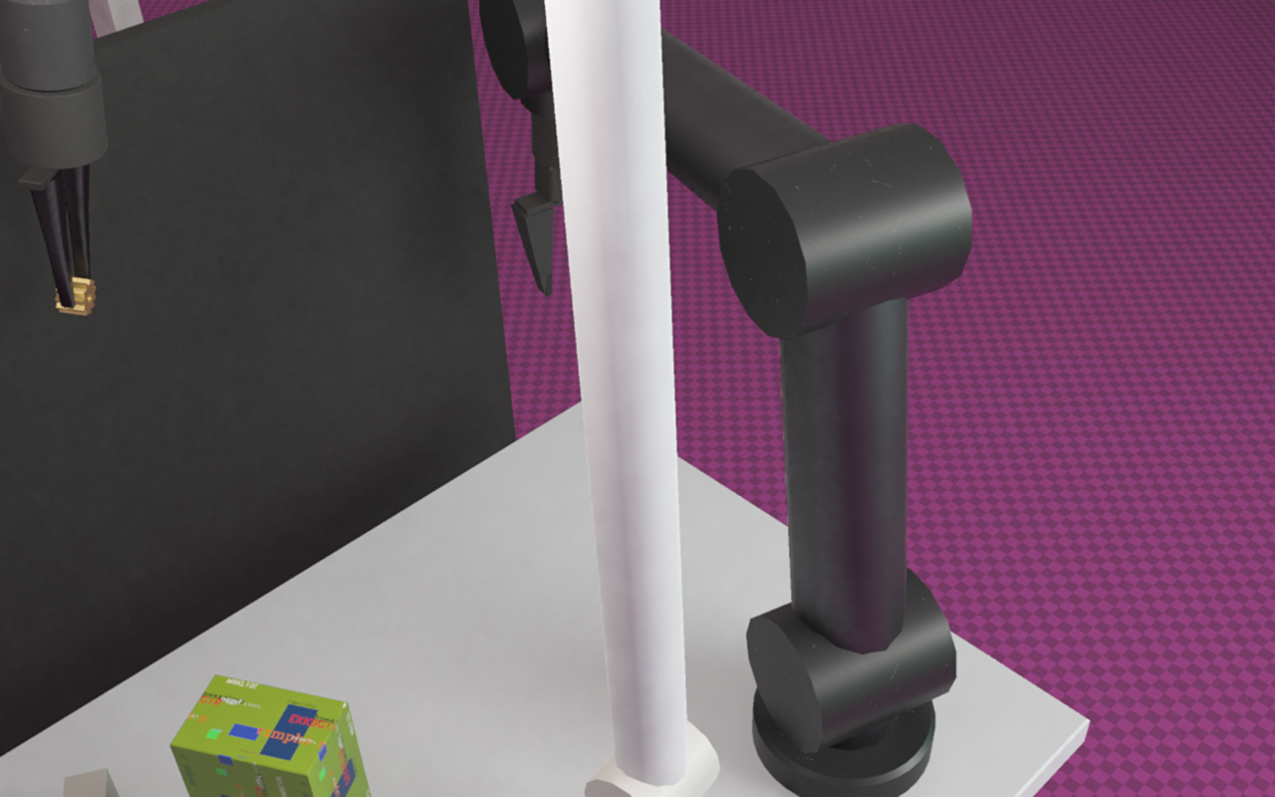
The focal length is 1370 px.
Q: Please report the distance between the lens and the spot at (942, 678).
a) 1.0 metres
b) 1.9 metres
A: a) 1.0 metres
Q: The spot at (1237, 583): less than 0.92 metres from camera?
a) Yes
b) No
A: b) No
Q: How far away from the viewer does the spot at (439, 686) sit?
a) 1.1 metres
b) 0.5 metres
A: a) 1.1 metres
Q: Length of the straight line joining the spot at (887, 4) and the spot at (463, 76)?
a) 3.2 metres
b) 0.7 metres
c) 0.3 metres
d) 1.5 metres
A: a) 3.2 metres
